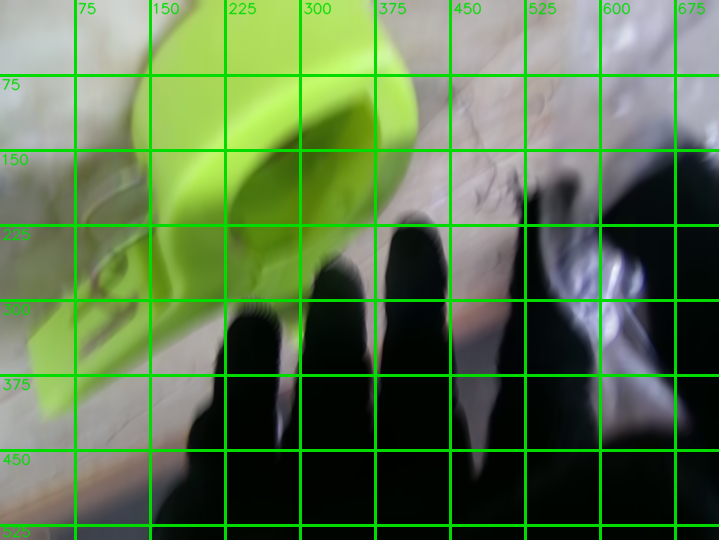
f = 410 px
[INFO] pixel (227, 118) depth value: 6.9 cm
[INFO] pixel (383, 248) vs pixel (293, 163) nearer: pixel (293, 163)
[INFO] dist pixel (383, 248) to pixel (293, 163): 11.9 cm
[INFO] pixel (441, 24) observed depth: 10.0 cm
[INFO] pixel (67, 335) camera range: 13.4 cm
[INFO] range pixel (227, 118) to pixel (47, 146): 4.7 cm
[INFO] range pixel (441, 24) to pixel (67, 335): 14.1 cm
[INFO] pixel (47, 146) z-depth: 8.9 cm
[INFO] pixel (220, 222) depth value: 8.6 cm
